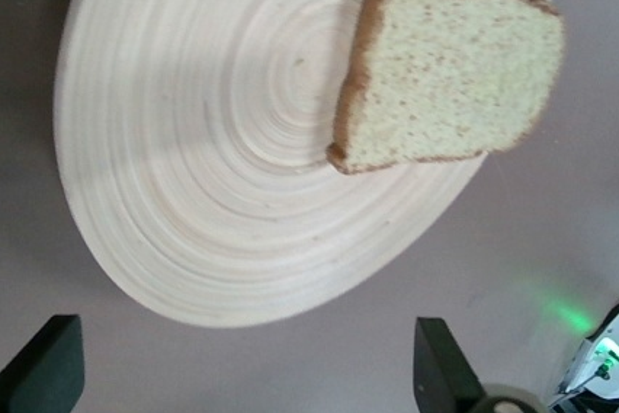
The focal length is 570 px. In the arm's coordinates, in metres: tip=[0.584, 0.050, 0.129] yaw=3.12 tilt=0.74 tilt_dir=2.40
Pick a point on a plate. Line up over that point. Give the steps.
Plate: pixel (208, 102)
Going straight down, the gripper lands at: (119, 184)
Offset right in the image ≈ 0.054 m
Offset up in the image ≈ 0.014 m
Image right, in the arm's axes = (cos(yaw), sin(yaw)) = (cos(3.12), sin(3.12)) = (-1.000, 0.022)
Image up, in the arm's axes = (-sin(yaw), cos(yaw)) = (-0.022, -1.000)
Move = offset right * image right + offset up * image up = 0.054 * (-1.000, 0.022) + 0.014 * (-0.022, -1.000) = (-0.054, -0.013) m
Goal = tip + move = (0.584, 0.050) + (-0.054, -0.013) = (0.530, 0.037) m
Distance to move = sqrt((-0.054)^2 + (-0.013)^2) = 0.056 m
Lined up before the move (within 0.02 m)? 0.056 >= 0.02, so no
